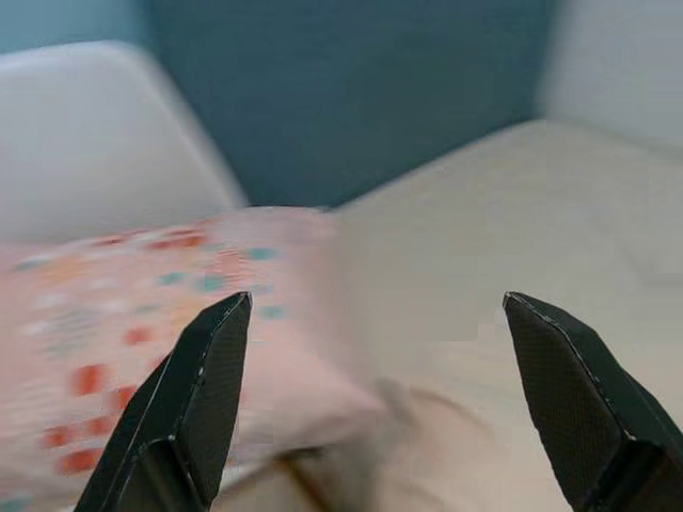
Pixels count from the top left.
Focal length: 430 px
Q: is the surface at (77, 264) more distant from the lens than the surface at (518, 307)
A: Yes
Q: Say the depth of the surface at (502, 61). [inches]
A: Approx. 36.2 inches
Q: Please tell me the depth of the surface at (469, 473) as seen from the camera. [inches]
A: Approx. 13.7 inches
